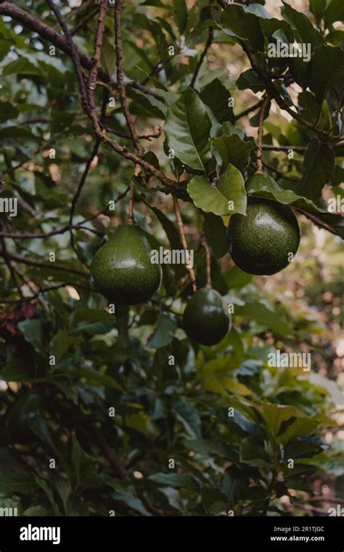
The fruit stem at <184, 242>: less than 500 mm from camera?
No.
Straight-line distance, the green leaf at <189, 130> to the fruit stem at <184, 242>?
164 mm.
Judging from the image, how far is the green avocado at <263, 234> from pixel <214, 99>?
214 mm.
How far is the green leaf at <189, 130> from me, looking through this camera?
1000 mm.
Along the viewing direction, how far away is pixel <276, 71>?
1034 mm.
